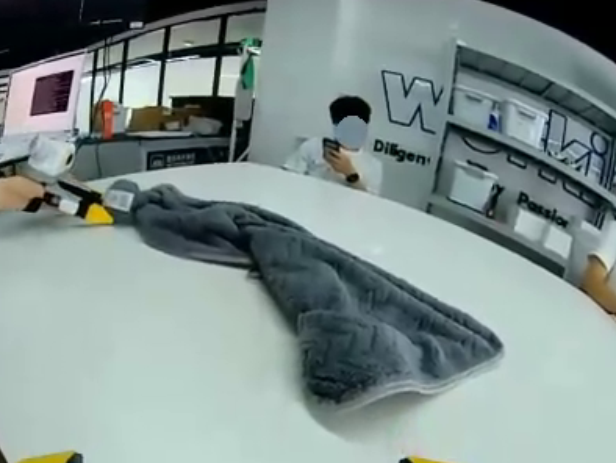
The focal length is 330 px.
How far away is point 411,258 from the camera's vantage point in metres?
0.615

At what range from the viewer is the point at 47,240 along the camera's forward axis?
398mm

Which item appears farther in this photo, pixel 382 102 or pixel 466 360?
pixel 382 102

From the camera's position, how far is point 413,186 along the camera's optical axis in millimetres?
2722

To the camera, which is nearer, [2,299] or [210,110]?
[2,299]

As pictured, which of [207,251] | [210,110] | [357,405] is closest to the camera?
[357,405]

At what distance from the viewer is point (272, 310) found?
0.344 m

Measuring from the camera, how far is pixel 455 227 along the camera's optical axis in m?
1.053

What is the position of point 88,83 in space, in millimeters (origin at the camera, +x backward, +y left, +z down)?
(-4508, 3599, -2887)

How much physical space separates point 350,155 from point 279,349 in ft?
5.256

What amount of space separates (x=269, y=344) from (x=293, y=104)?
2764mm

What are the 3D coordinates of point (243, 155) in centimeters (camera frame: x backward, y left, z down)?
(-291.3, 55.9, -70.0)

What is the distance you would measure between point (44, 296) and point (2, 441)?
0.194 m

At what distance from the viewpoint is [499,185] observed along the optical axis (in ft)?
7.951

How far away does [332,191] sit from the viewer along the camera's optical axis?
3.547 ft

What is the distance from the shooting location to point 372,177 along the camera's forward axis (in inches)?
70.65

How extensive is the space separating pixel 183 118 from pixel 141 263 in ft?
9.658
